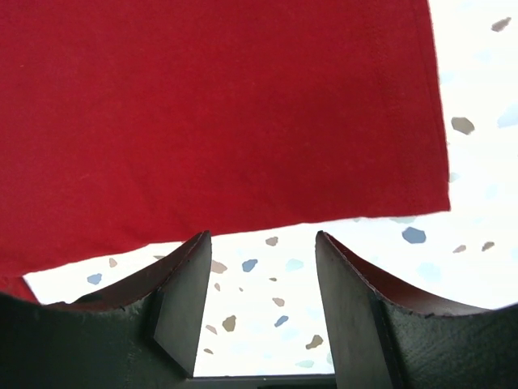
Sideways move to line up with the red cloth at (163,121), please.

0.068 meters to the left.

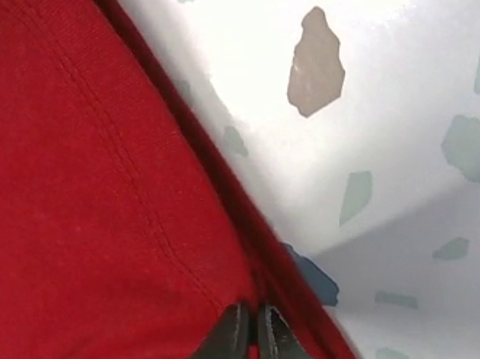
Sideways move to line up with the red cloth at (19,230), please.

0.074 meters to the left.

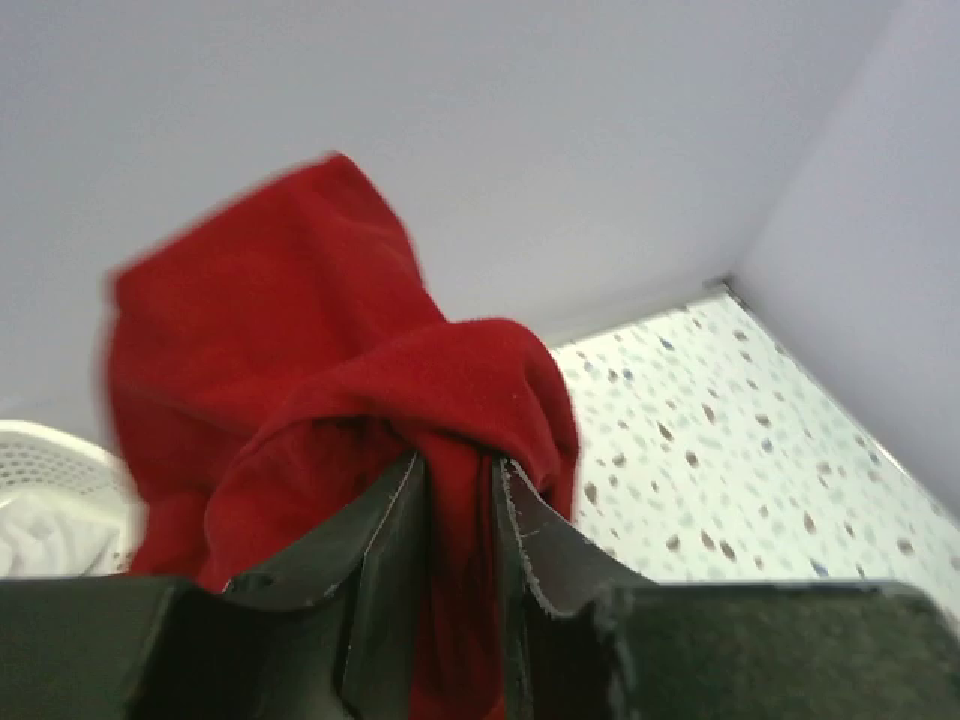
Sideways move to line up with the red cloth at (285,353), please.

0.050 meters to the left.

